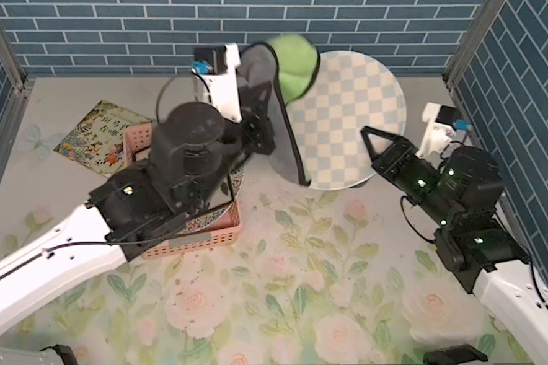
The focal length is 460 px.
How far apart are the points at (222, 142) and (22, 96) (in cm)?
94.9
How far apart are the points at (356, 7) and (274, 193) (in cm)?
49.1
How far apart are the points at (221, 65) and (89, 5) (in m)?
0.700
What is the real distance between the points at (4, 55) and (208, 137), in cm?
94.5
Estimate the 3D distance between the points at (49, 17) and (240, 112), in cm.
77.8
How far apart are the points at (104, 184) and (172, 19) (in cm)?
71.6
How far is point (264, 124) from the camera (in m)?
0.524
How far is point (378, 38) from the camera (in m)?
1.175
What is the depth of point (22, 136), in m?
1.116
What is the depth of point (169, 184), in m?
0.477
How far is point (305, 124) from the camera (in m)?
0.828
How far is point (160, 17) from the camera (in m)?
1.116
